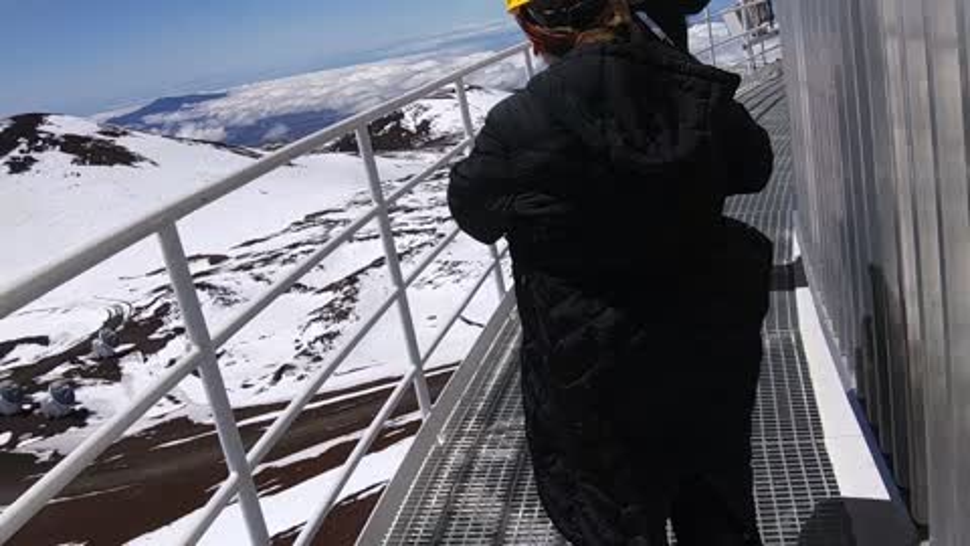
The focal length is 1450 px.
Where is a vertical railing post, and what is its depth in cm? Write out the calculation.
Location: (395, 267)
Endpoints: (362, 128), (427, 415)
Apparent size = √((427 - 362)² + (415 - 128)²) = 294 px
Actual size ≈ 100.3 cm
Distance from the camera = focal length · actual size / apparent size = 1450 · 100.3 / 294 = 494.7 cm
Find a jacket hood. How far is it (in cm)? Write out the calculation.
Location: (635, 102)
Endpoints: (530, 87), (728, 102)
Apparent size = √((728 - 530)² + (102 - 87)²) = 199 px
Actual size ≈ 46.4 cm
Distance from the camera = focal length · actual size / apparent size = 1450 · 46.4 / 199 = 338.1 cm
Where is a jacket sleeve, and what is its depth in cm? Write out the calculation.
Location: (483, 189)
Endpoints: (481, 241), (490, 116)
Apparent size = √((490 - 481)² + (241 - 116)²) = 125 px
Actual size ≈ 30.8 cm
Distance from the camera = focal length · actual size / apparent size = 1450 · 30.8 / 125 = 357.3 cm
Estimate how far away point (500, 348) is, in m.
6.19
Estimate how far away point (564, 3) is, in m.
3.42
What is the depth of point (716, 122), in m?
3.44
